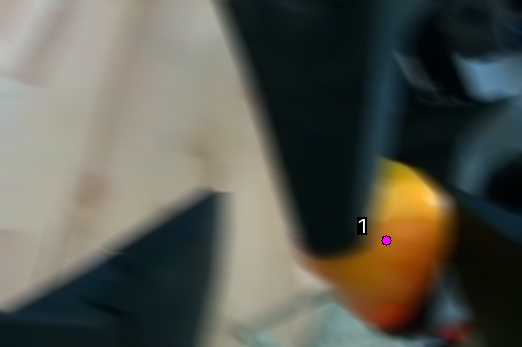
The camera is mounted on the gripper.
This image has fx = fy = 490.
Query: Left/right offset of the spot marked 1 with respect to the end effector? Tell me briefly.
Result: Approximately 0.006 metres to the right.
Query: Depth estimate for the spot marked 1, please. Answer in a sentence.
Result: I'd estimate 0.089 metres.
